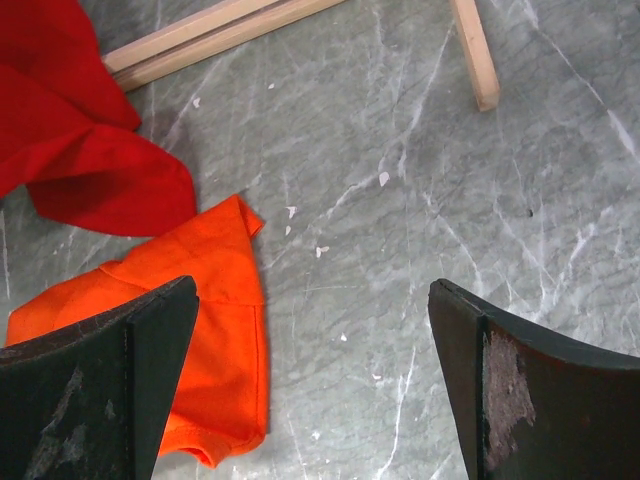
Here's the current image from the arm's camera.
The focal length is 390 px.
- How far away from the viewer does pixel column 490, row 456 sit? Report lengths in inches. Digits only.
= 3.8
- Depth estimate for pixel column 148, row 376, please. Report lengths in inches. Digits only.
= 4.3
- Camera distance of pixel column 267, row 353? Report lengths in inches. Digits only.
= 12.1
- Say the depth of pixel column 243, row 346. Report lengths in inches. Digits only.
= 12.0
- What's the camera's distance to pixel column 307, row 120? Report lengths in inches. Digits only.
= 12.9
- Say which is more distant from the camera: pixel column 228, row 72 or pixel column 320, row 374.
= pixel column 228, row 72
